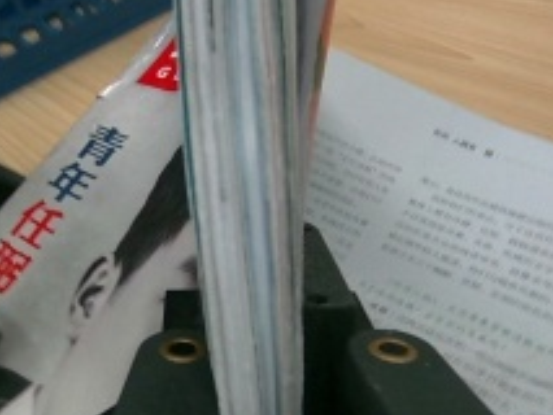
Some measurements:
Has the inner page at (486, 263) got more than 3.7 in of space between it and the camera? Write 1 for yes and 0 for no. 1
How far do you reckon the point at (260, 107) is from the inner page at (486, 263) in inches? No need to be exact. approximately 7 in
Would the point at (484, 317) be farther from the viewpoint than the point at (453, 133)? Write 1 for yes and 0 for no. 0
Along the viewing direction, how far away is the point at (416, 247) in inches? No need to be exact. approximately 9 in
What is the distance between the camera and the point at (460, 346) in inches? No need to be exact. approximately 8 in
What depth would a depth sensor at the camera report for the point at (50, 123) in inches? No need to be exact. approximately 12 in
Depth comparison between the point at (260, 107) and the point at (388, 112): which is farther? the point at (388, 112)
distance from the point at (460, 346) to the point at (416, 247) in inches? No need to be exact. approximately 2 in
